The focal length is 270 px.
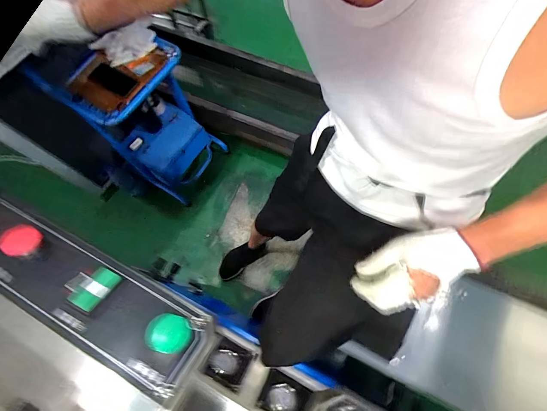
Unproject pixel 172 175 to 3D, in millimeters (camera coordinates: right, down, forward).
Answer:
(-505, -151, 1342)

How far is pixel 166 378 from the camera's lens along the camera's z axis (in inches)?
11.54

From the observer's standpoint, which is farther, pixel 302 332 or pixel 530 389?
pixel 530 389

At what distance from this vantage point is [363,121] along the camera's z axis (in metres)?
0.327

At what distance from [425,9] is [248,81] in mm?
1539

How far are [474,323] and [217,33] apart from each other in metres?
2.149

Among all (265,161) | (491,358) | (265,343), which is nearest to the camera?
(265,343)

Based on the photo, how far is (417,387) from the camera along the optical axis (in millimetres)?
508

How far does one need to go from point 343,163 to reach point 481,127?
0.288 meters

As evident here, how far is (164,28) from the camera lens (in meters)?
1.454

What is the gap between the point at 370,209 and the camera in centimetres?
48.4

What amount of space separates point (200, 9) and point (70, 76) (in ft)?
4.382

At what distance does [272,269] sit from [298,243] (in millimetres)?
183

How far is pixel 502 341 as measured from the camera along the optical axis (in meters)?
0.963

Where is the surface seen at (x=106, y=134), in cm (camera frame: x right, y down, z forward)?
(-68.3, -29.1, 110.1)

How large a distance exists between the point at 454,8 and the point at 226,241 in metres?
1.327

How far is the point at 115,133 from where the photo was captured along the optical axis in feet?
3.804

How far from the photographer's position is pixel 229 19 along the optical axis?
1944 millimetres

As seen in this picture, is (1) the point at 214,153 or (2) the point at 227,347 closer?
(2) the point at 227,347

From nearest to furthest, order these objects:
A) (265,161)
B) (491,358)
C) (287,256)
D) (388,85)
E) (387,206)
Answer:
(388,85) → (387,206) → (491,358) → (287,256) → (265,161)

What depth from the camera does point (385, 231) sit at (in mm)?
522

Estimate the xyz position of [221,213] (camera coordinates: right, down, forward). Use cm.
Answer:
(-27.8, 4.0, 144.2)

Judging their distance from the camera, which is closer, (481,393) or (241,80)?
(481,393)
